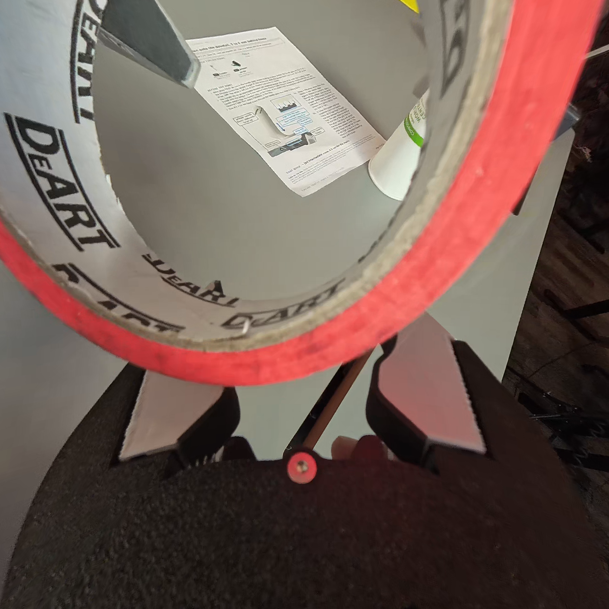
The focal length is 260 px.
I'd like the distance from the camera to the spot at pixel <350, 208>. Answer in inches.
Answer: About 13.3 in.
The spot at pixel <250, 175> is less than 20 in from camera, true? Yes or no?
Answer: Yes.
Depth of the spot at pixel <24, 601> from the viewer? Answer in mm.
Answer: About 39 mm.
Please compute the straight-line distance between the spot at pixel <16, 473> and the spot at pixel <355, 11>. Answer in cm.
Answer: About 86.5 cm.
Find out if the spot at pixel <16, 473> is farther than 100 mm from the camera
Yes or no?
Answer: Yes.
